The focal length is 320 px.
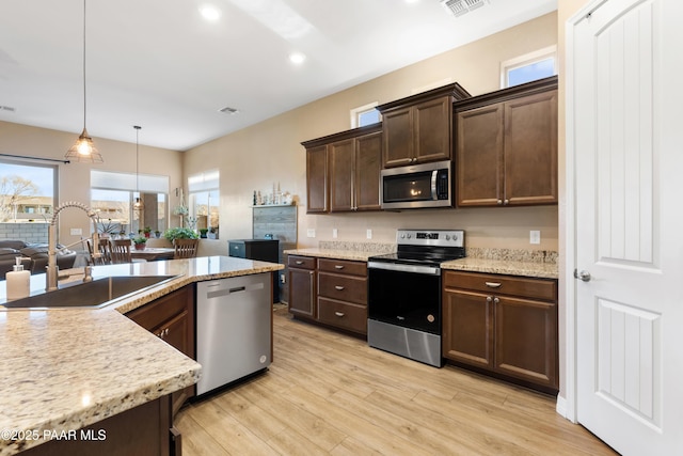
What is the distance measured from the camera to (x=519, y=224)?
2.76 m

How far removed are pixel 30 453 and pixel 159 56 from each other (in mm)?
3737

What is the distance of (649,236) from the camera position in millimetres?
1523

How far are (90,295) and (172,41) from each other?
8.24ft

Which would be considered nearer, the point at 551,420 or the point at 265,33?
the point at 551,420

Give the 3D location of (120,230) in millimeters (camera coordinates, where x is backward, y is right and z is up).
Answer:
(-6598, -4630, -45)

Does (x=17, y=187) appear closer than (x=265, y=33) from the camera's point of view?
No

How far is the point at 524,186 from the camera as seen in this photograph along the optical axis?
8.16ft

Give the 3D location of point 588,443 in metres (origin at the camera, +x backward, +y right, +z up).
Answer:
(-1.75, 1.37, -1.20)

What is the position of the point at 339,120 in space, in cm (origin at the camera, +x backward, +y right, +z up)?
(-420, -2, 143)

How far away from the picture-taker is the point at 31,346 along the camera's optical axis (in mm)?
850

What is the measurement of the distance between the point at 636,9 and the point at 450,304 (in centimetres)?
208

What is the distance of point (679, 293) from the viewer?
140 centimetres

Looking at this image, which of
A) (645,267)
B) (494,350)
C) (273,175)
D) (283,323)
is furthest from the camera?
(273,175)

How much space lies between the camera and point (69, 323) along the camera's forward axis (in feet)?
3.46

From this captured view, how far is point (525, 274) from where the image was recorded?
2.24m

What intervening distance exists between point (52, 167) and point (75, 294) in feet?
18.8

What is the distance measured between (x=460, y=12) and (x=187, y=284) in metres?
2.97

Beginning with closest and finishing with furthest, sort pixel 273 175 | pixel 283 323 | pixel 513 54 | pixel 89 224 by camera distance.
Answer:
pixel 513 54 < pixel 283 323 < pixel 273 175 < pixel 89 224

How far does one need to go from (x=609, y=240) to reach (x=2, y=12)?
4.71 metres

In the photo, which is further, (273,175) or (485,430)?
(273,175)

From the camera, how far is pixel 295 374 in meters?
2.57

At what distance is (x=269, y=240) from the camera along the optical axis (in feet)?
15.5
